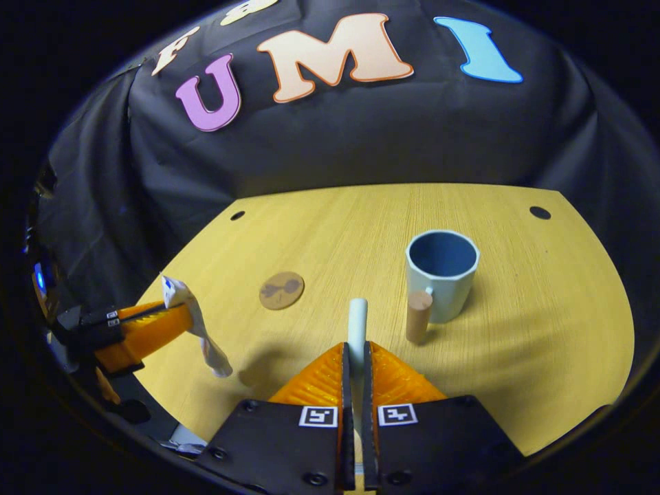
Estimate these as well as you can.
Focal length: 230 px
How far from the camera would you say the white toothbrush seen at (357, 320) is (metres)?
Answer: 0.140 metres
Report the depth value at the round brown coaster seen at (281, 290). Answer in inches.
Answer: 14.1 inches
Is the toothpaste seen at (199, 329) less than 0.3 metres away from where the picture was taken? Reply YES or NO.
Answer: YES
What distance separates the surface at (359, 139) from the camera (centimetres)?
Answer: 50.6 centimetres
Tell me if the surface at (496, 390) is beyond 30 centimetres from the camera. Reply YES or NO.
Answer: NO
